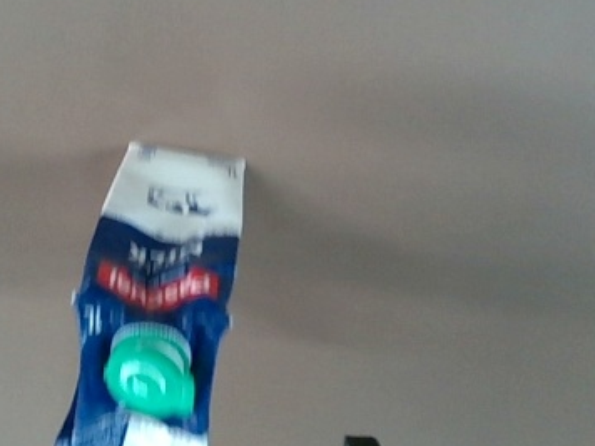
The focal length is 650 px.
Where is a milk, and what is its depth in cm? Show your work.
Pixel: (157, 313)
Endpoints: (73, 300), (229, 322)
Apparent size = √((229 - 73)² + (322 - 300)²) = 158 px
Physical size ≈ 5.9 cm
Depth = focal length · physical size / apparent size = 650 · 5.9 / 158 = 24.3 cm
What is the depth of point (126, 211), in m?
0.321
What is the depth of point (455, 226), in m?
0.418
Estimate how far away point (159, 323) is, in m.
0.245
